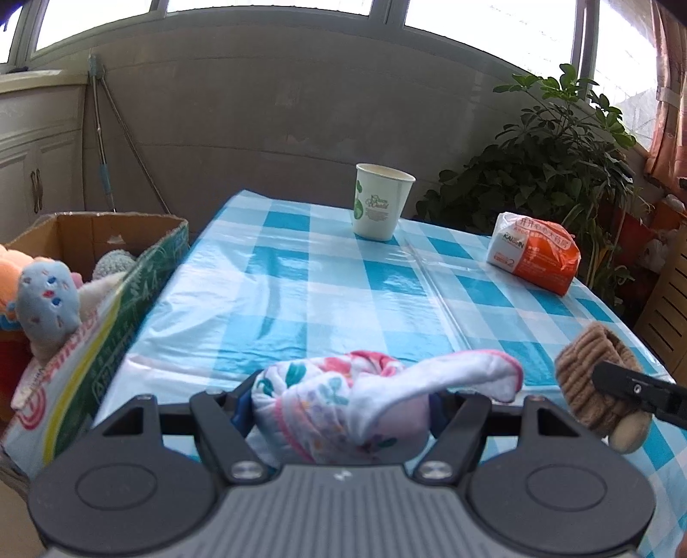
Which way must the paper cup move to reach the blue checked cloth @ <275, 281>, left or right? left
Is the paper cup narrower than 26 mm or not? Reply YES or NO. NO.
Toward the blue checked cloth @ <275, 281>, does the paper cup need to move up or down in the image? down
